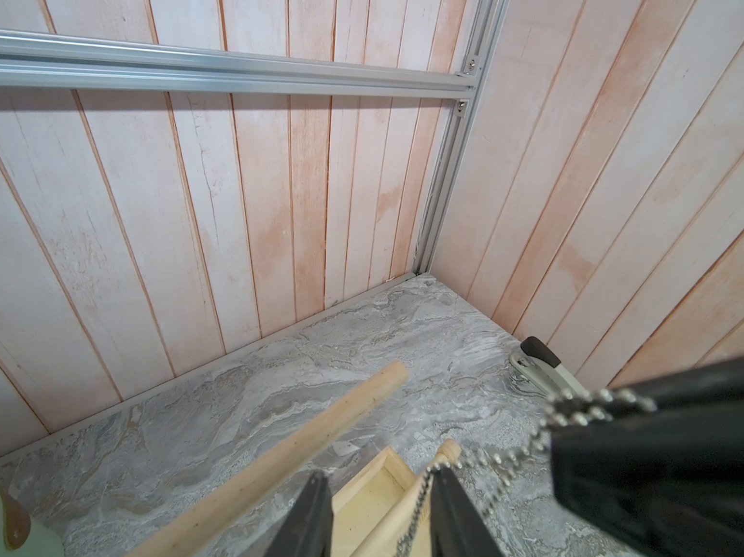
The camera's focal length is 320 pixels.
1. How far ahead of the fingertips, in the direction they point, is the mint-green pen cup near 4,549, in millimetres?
77 millimetres
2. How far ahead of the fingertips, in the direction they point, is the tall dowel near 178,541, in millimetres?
22 millimetres
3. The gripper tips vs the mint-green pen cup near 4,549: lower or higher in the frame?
higher
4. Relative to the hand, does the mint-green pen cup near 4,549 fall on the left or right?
left
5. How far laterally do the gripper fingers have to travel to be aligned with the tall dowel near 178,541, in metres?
0.092 metres to the left
